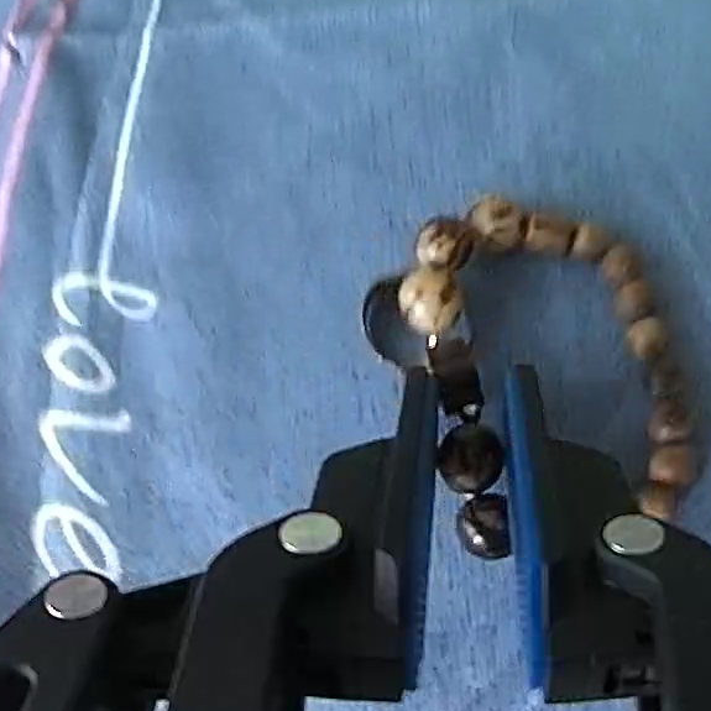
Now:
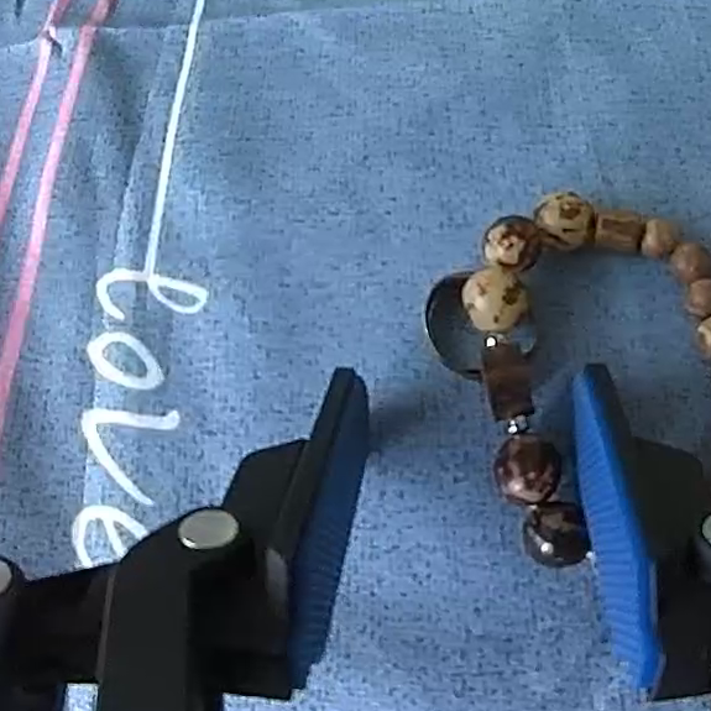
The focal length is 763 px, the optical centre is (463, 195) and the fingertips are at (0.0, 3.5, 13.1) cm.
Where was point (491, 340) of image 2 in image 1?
[433, 339]
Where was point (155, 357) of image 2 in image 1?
[107, 361]
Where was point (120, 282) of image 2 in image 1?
[75, 288]
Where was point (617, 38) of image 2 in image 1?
[562, 42]
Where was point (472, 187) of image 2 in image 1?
[413, 191]
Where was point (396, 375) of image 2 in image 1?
[335, 376]
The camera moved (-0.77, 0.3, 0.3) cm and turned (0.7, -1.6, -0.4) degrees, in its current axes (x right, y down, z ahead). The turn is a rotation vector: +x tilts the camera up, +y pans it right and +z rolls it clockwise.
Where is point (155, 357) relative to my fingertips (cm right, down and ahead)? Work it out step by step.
Match in image 1: (107, 361)
Lens distortion: too large to triangulate
Depth ≈ 13.5 cm
Right of the camera ≈ -5.9 cm
Down from the camera ≈ 3.1 cm
From the fingertips = (right, down, depth) − fingertips = (-5.9, 3.1, 13.5) − (0.0, 3.5, 13.1) = (-5.9, -0.4, 0.4) cm
Between the fingers? no
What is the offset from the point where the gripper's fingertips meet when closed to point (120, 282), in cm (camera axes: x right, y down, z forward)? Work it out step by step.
Match in image 1: (75, 288)
Lens distortion: too large to triangulate
Depth ≈ 14.5 cm
Right of the camera ≈ -7.1 cm
Down from the camera ≈ 1.8 cm
From the fingertips = (right, down, depth) − fingertips = (-7.1, 1.8, 14.5) − (0.0, 3.5, 13.1) = (-7.1, -1.7, 1.4) cm
Between the fingers? no
